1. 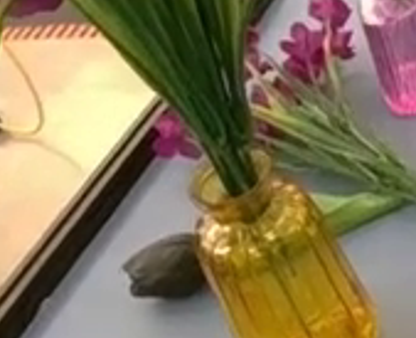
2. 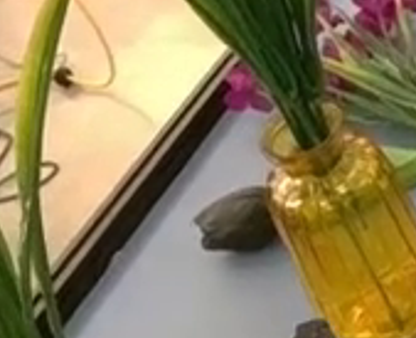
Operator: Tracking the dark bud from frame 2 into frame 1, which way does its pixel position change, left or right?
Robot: Left.
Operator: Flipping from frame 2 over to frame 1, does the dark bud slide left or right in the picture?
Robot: Left.
